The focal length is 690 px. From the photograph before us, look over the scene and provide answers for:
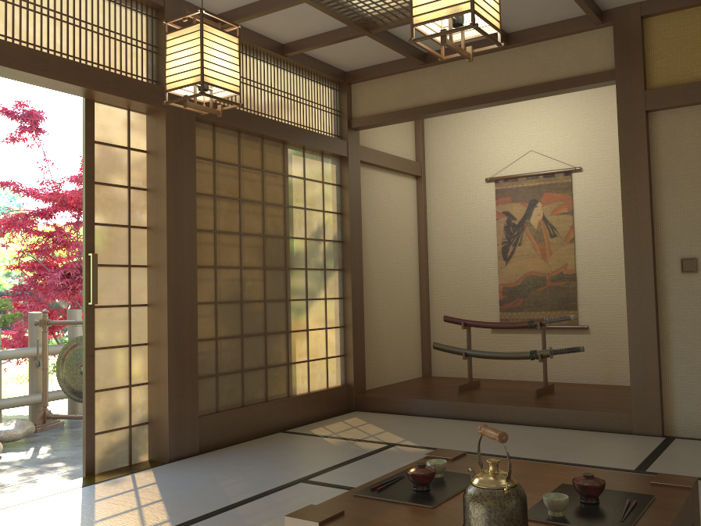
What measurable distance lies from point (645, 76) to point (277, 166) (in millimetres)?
2782

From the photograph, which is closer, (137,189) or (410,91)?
(137,189)

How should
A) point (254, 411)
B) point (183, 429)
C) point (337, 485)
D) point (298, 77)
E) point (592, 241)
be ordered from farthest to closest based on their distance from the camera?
point (592, 241) > point (298, 77) > point (254, 411) > point (183, 429) > point (337, 485)

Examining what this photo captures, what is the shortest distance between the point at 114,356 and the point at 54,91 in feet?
24.3

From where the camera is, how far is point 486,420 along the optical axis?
17.6 feet

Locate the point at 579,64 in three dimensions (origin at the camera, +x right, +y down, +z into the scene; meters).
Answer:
(1.69, -1.47, 5.05)

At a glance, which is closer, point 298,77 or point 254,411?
point 254,411

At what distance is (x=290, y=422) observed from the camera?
5393mm

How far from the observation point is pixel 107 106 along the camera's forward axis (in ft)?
14.2

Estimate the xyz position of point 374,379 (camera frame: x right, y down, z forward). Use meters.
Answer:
(0.23, 1.08, 6.46)

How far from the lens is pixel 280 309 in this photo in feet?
17.8

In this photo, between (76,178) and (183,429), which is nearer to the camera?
(183,429)

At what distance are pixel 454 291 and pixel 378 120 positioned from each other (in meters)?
2.05

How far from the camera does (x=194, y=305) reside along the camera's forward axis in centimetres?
458

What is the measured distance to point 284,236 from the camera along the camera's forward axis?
18.0ft

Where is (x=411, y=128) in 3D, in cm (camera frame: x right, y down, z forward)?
(64, -142, 726)

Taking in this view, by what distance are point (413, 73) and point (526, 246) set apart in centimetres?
202

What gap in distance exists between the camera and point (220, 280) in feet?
16.1

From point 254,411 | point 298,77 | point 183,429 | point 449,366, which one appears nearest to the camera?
point 183,429

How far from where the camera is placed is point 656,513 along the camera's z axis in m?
2.03

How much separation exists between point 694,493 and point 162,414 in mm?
3143

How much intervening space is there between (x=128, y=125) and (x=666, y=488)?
3661 millimetres

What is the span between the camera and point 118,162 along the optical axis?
438 centimetres
